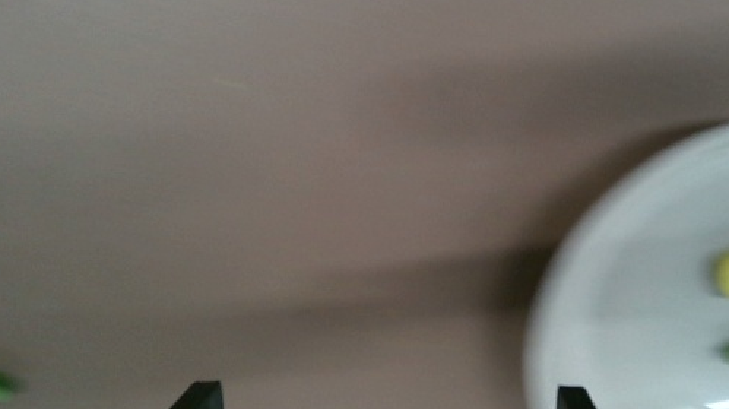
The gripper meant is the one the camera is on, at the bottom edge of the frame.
The side of the gripper that the beige plate located at (x=647, y=322) is on is the right.
The beige plate located at (x=647, y=322) sits 251 mm from the camera.
